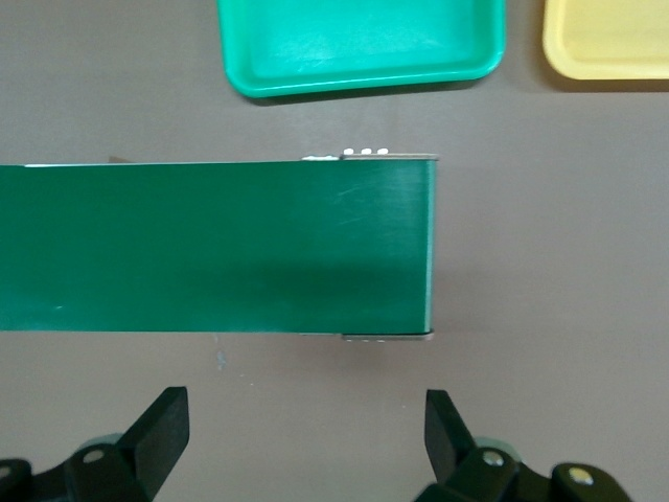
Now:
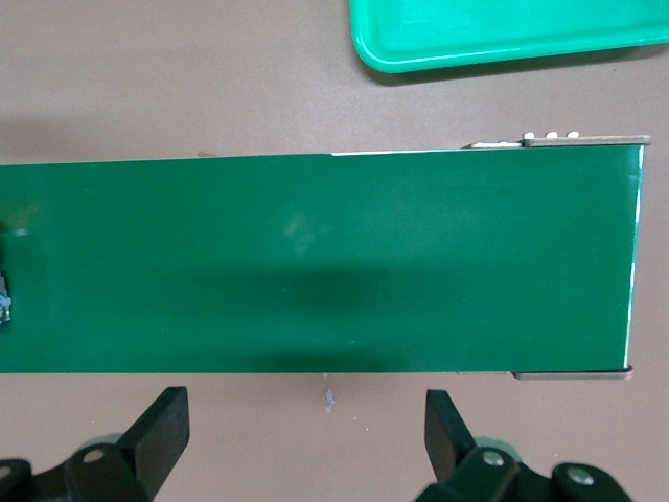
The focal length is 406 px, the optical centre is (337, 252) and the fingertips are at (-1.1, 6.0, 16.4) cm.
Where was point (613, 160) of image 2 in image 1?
[406, 172]
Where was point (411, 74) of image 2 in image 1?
[276, 98]
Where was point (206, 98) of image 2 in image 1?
[115, 112]
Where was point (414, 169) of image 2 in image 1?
[256, 176]
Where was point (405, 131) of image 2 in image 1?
[274, 142]
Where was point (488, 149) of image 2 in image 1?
[314, 161]
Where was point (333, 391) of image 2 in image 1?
[223, 353]
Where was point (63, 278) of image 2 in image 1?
out of view
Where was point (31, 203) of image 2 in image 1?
out of view
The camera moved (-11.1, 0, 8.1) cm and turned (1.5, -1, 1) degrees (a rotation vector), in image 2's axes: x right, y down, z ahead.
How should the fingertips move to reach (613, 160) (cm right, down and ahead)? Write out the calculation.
Same point in image 1: (406, 172)
Lens distortion: small
Without the rotation = (406, 172) rotated by (-1.5, 1, -1) degrees = (412, 182)
Disparity in x = 412 - 613 = -201 px
Pixels from centre = 412 - 337 = 75 px
Depth = (focal length * move right - pixels from centre * move ahead) / disparity = (406 * (-11.1) - 75 * 8.1) / (-201) = (-4506.6 - 607.5) / (-201) = -5114.1 / (-201) = 25.4 cm
Right of the camera: about 17.5 cm
Down from the camera: about -5.9 cm
From the fingertips = (right, down, depth) - fingertips = (17.5, -5.9, 25.4) - (-1.1, 6.0, 16.4) = (18.6, -11.9, 9.0) cm
If I closed now, would that point be between the fingertips? no
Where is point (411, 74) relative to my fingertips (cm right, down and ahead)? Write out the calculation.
Same point in image 1: (276, 98)
Lens distortion: small
Without the rotation = (276, 98) rotated by (-1.5, 1, -1) degrees = (281, 111)
Disparity in x = 281 - 411 = -130 px
Pixels from centre = 281 - 337 = -56 px
Depth = (focal length * move right - pixels from centre * move ahead) / disparity = (406 * (-11.1) - (-56) * 8.1) / (-130) = (-4506.6 - (-453.6)) / (-130) = -4053 / (-130) = 31.2 cm
Right of the camera = (x - centre x) * depth / focal length = (411 - 337) * 31.2 / 406 = 5.7 cm
Down from the camera = (y - centre y) * depth / focal length = (74 - 252) * 31.2 / 406 = -13.7 cm
From the fingertips = (right, down, depth) - fingertips = (5.7, -13.7, 31.2) - (-1.1, 6.0, 16.4) = (6.8, -19.7, 14.8) cm
If I closed now, would that point be between the fingertips? no
